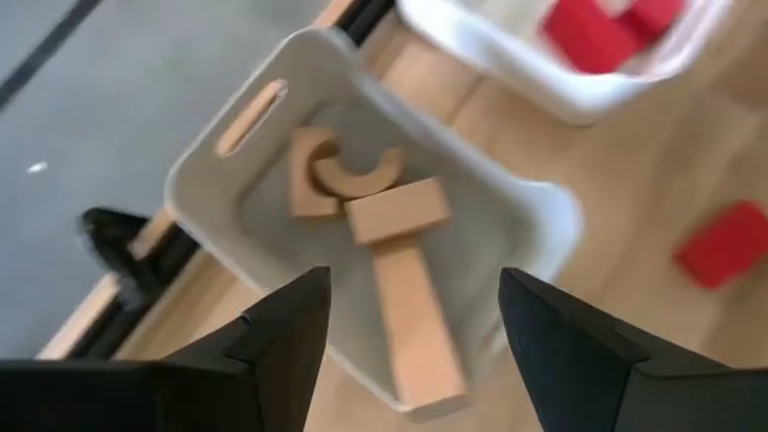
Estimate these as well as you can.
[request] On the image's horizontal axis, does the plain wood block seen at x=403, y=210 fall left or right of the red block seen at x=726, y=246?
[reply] left
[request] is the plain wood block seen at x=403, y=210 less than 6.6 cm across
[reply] Yes.
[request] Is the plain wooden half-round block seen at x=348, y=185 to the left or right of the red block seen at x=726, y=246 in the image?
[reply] left
